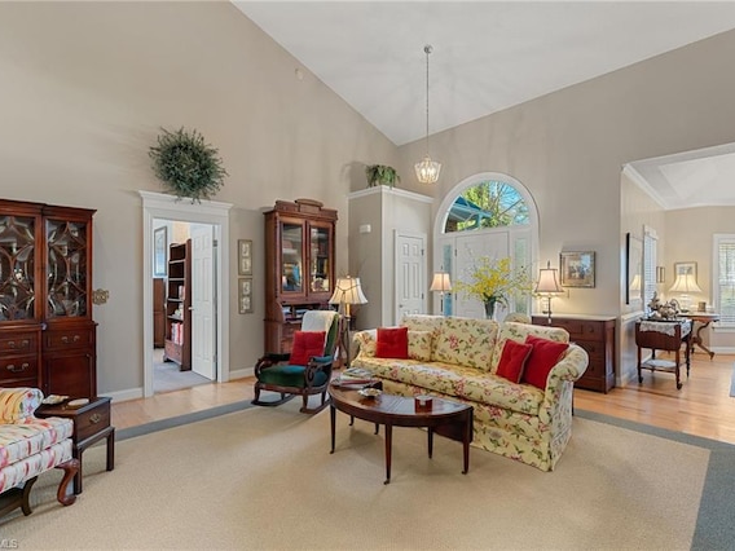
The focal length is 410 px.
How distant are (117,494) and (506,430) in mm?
2751

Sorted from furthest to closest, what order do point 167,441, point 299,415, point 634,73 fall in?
point 634,73 > point 299,415 > point 167,441

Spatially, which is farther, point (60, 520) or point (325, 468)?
point (325, 468)

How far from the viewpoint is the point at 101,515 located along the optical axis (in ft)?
7.95

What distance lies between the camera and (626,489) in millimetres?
2636

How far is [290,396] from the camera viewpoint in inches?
187

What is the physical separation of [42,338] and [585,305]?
6.19 m

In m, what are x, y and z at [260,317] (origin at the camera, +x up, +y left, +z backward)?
(-0.61, 1.54, -5.91)

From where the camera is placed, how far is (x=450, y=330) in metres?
4.27

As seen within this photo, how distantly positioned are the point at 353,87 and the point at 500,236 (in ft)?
10.8

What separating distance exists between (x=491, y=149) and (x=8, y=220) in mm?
5978

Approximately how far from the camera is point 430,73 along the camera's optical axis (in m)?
5.69

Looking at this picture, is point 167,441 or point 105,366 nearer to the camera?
point 167,441

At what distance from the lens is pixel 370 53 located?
5.57m

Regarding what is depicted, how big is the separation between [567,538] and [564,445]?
4.00 ft

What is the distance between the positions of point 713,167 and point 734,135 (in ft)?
8.43

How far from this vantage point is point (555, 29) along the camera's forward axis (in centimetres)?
451

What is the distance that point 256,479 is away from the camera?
282 cm

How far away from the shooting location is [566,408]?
127 inches

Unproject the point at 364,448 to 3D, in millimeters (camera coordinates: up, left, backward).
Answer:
(-1414, 23, -3318)

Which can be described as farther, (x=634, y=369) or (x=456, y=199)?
(x=456, y=199)

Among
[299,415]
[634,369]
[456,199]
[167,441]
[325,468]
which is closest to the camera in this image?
[325,468]

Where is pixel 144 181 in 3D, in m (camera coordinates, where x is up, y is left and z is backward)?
(1.11, 2.64, -4.86)
